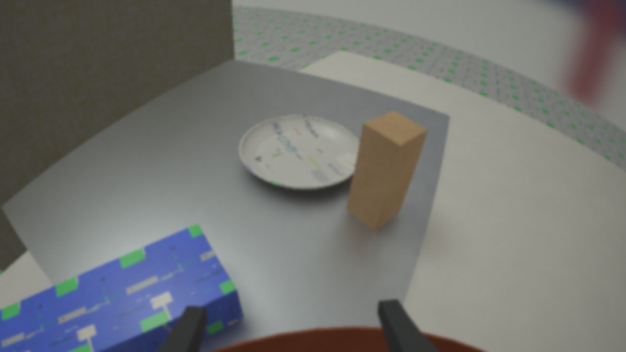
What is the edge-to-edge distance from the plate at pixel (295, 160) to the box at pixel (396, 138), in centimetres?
2.0
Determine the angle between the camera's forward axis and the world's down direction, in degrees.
50
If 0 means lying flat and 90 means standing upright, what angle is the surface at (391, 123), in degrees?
0
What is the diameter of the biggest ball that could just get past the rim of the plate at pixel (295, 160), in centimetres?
13.4
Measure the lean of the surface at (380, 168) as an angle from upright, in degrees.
0
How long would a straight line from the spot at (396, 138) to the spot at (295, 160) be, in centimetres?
14.4
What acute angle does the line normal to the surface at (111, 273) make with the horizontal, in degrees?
90
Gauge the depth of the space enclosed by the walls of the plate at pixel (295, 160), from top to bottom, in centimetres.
1.2
